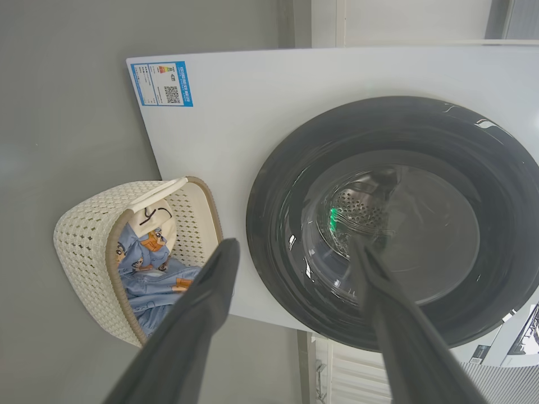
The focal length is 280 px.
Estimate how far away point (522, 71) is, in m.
0.314
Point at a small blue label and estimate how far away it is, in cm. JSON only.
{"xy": [160, 77], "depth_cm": 42.8}
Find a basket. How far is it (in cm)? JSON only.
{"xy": [88, 230], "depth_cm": 35.0}
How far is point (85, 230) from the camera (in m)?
0.351
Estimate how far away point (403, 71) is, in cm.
34.6
